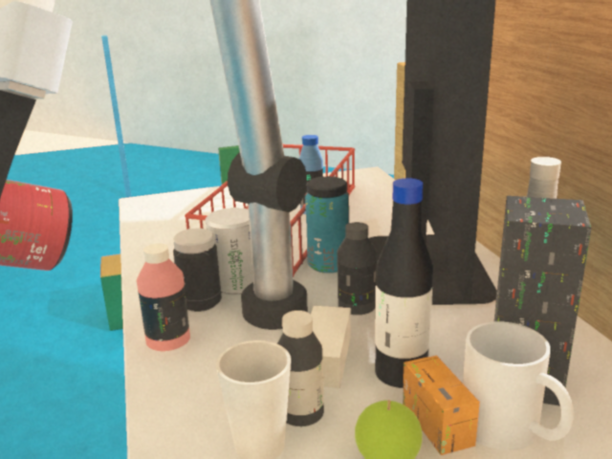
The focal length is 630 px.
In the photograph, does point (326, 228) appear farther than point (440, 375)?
Yes

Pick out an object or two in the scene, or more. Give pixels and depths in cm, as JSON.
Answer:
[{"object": "bottle", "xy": [163, 300], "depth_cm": 75.5}, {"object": "box", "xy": [544, 273], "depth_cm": 61.8}, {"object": "mug", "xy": [512, 385], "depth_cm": 58.3}, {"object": "can", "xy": [232, 248], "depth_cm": 87.8}]

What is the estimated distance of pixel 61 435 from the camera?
1.895 metres

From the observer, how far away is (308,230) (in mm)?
951

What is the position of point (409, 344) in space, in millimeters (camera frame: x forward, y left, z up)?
(681, -112, -124)

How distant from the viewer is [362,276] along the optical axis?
82.7 centimetres

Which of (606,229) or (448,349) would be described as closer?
(448,349)

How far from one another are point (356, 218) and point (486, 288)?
0.334 meters

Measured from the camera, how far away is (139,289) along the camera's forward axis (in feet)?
2.494

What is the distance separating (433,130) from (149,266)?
16.21 inches

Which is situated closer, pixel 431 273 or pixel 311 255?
pixel 431 273

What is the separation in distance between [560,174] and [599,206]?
0.345 ft

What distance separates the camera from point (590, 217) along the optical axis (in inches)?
42.19

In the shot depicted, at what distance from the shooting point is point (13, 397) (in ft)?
6.793

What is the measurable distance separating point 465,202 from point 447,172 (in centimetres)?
9.7

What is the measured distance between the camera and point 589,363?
0.737m

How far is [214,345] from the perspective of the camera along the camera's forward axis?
31.15 inches

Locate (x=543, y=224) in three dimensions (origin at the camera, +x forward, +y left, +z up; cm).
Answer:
(59.9, -22.3, 0.5)
